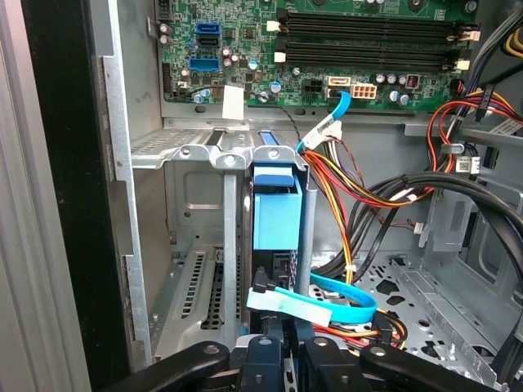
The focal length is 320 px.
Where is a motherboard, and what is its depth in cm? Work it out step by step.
Location: (398, 53)
Edges: (159, 55), (469, 55)
Span in pixels = 469 − 159 = 310 px
Real span ≈ 23.6 cm
Distance from the camera = focal length × real span / span in pixels = 320 × 23.6 / 310 = 24.4 cm
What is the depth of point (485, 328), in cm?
23.9
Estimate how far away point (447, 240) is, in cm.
26.5
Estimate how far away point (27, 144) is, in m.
0.28
